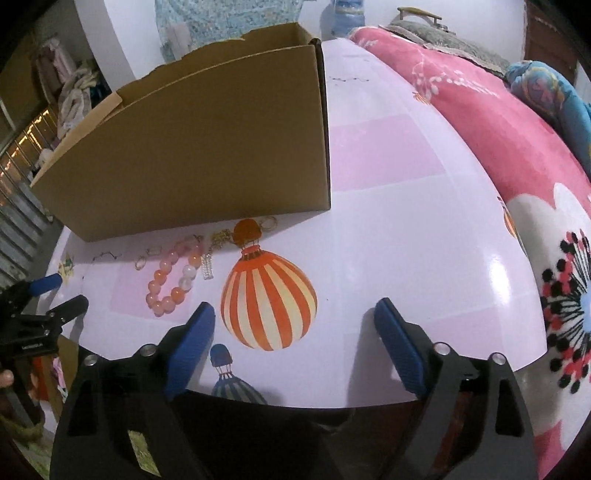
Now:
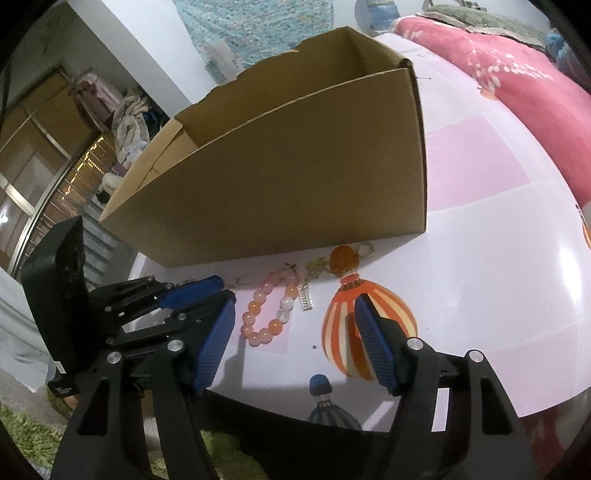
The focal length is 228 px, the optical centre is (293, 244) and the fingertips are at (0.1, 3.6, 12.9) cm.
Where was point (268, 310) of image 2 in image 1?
[173, 279]
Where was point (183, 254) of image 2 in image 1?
[102, 227]
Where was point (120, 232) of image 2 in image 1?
[47, 202]
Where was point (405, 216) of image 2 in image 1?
[308, 190]
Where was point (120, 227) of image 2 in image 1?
[47, 196]
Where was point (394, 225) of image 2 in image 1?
[299, 201]
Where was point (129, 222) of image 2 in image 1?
[56, 189]
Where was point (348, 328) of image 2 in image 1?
[246, 298]
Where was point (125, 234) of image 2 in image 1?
[52, 204]
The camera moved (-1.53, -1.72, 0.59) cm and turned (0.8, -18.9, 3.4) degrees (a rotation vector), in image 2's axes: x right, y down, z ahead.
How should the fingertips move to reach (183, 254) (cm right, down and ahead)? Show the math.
Match in image 1: (102, 227)
Lens distortion: too large to triangulate
Depth by eye ≈ 21.4 cm
Right of the camera ≈ -11.2 cm
Down from the camera ≈ 1.1 cm
Offset = (right, down, depth) − fingertips = (-11.2, 1.1, 21.4) − (0.1, 3.6, 12.9) = (-11.3, -2.5, 8.5) cm
Is that point where the fingertips would close? no
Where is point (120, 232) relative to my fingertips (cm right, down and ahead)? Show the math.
Match in image 1: (47, 202)
Lens distortion: too large to triangulate
Depth by eye ≈ 19.1 cm
Right of the camera ≈ -18.4 cm
Down from the camera ≈ -1.3 cm
Offset = (right, down, depth) − fingertips = (-18.4, -1.3, 19.1) − (0.1, 3.6, 12.9) = (-18.5, -4.9, 6.2) cm
Is that point where the fingertips would close? no
